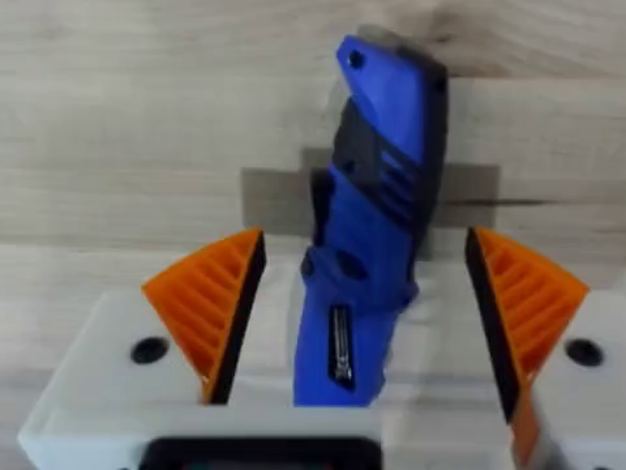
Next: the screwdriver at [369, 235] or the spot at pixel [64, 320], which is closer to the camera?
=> The screwdriver at [369, 235].
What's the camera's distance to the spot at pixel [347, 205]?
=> 0.202 meters.
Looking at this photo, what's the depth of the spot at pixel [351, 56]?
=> 0.187 meters.
